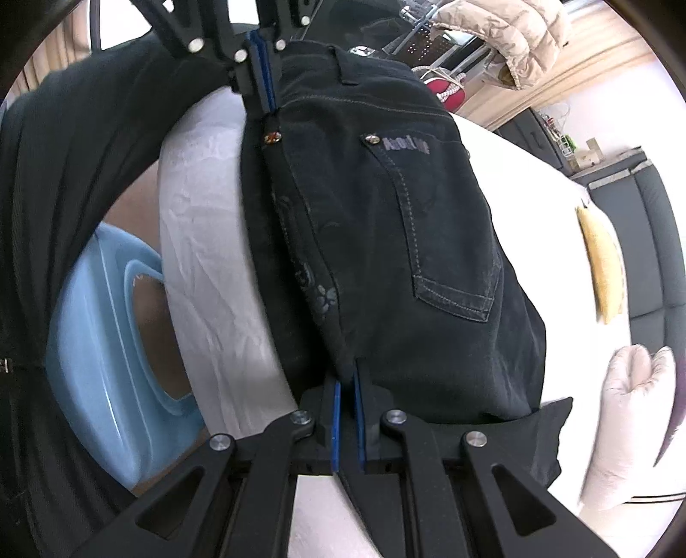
[request] depth of the point at 342,156
I need it in metres. Return JSON.
[reply] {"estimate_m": 0.172}
[request] depth of the point at 290,332
I need it in metres. Return JSON.
[reply] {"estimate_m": 0.151}
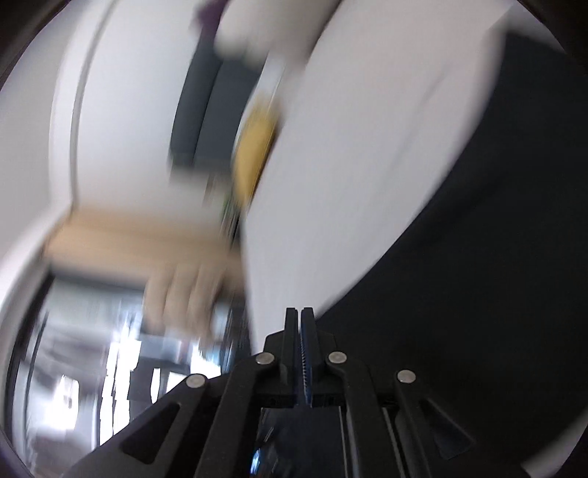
[request] depth of the point at 209,261
I need it in metres. Return JSON.
[reply] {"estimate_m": 1.911}
[request] depth of the point at 223,206
I need it in metres. Return JSON.
[reply] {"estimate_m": 1.993}
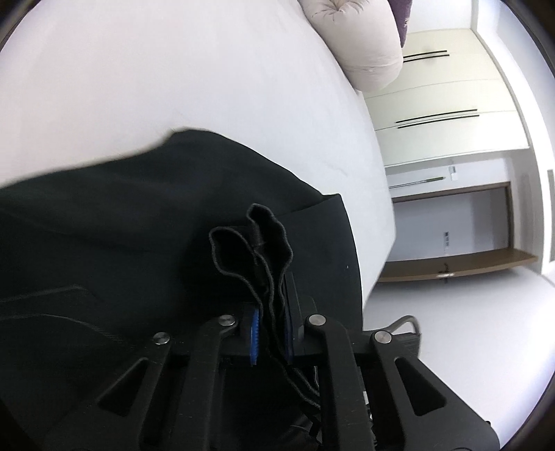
[request] depth of the point at 343,171
I need it in metres. Return JSON.
[reply] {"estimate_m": 0.474}
[request] depth of the point at 218,198
I need it in metres. Return JSON.
[reply] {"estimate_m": 0.145}
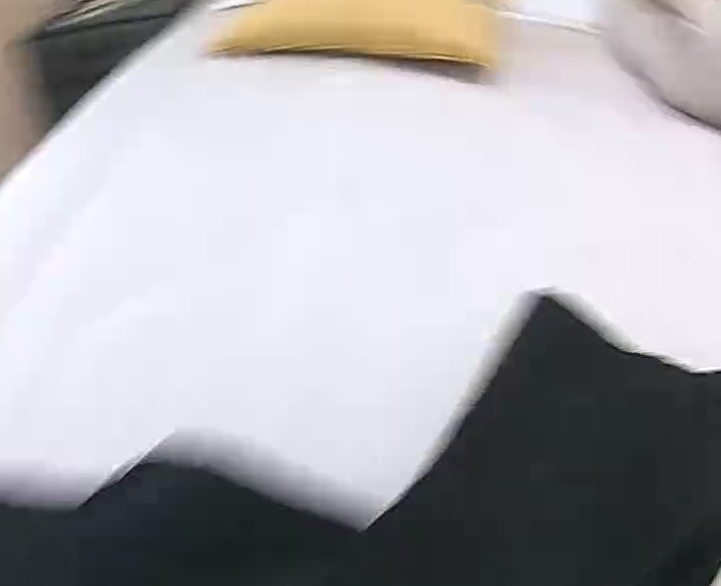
[request] depth of the point at 230,184
I need it in metres. Return JSON.
[reply] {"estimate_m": 0.591}
[request] depth of the point at 297,302
I need it in metres. Return JSON.
[reply] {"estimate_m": 0.454}
